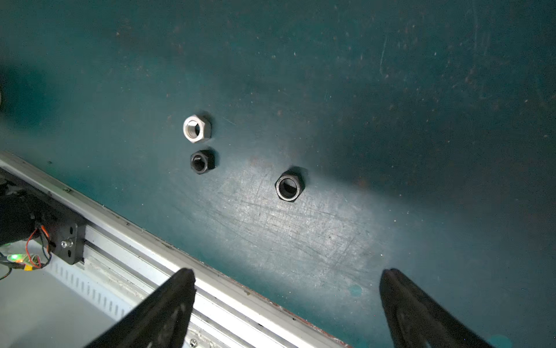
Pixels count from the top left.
> how far sideways is the silver nut at (195, 125) from the tool tip
[centimetres]
left by 9.3 centimetres
> Along the approach direction, how far is the silver nut at (195, 125) past the fingertips (centimetres)?
~13.6 centimetres
> Q: lateral offset of the black nut at (203, 157) from the end effector's fingertips. [centimetres]
left by 8.2 centimetres
> Question for the scene: gripper goes 30 centimetres ahead in its facing direction — is the black nut at (203, 157) still beyond it?
no
